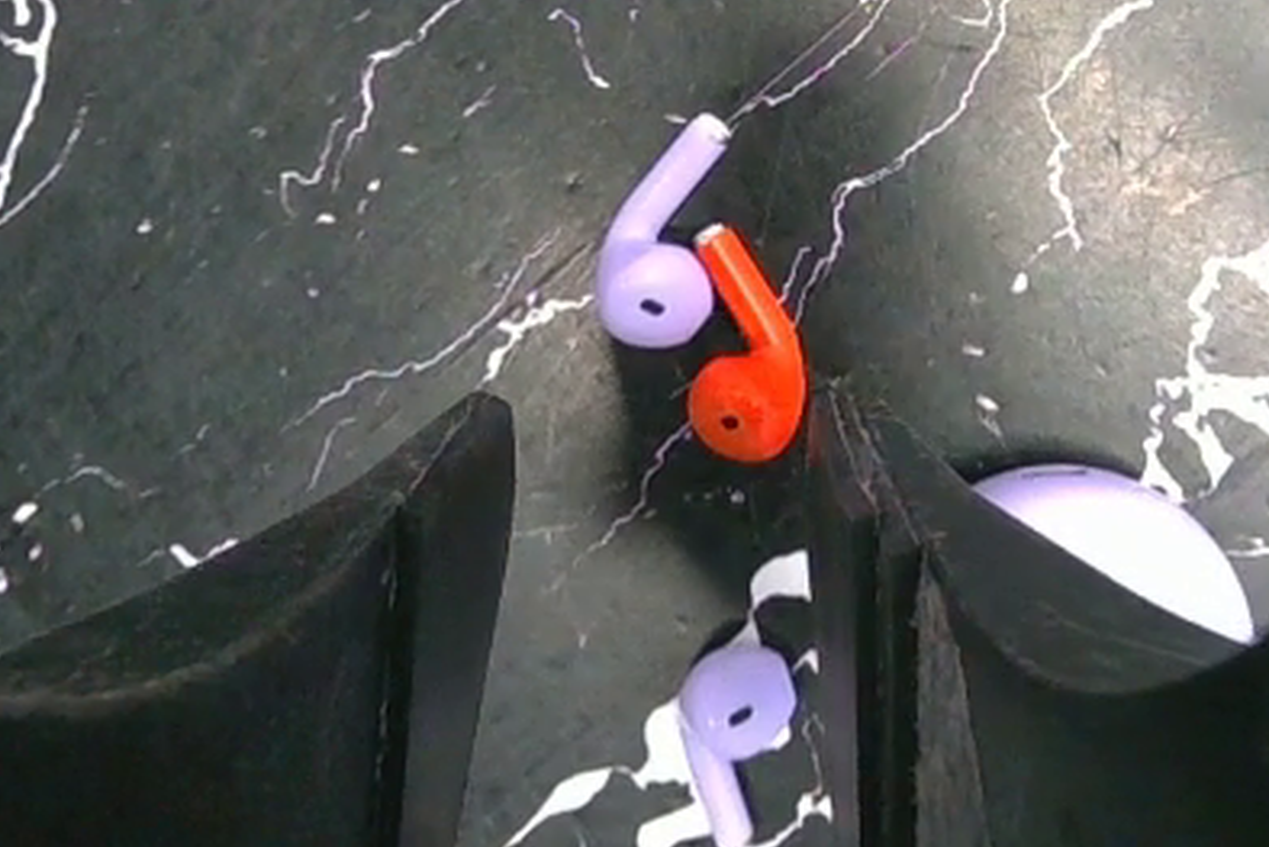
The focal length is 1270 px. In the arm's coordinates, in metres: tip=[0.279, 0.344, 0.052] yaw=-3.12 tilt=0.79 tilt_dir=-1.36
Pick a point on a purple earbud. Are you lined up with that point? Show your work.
Purple earbud: pixel (652, 256)
Where the gripper would land if lowered straight down: (697, 373)
Offset right in the picture ≈ -0.006 m
Offset up in the picture ≈ 0.016 m
Picture right, in the arm's axes = (cos(yaw), sin(yaw)) = (cos(-3.12), sin(-3.12)) = (-1.000, -0.022)
Picture up, in the arm's axes = (-sin(yaw), cos(yaw)) = (0.022, -1.000)
Move = offset right × picture right + offset up × picture up = -0.006 × (-1.000, -0.022) + 0.016 × (0.022, -1.000) = (0.006, -0.016) m
Goal = tip + move = (0.279, 0.344) + (0.006, -0.016) = (0.285, 0.328) m
Length of the move = √(0.006² + (-0.016)²) = 0.017 m
Lined up (within 0.02 m)? 0.017 < 0.02, so yes
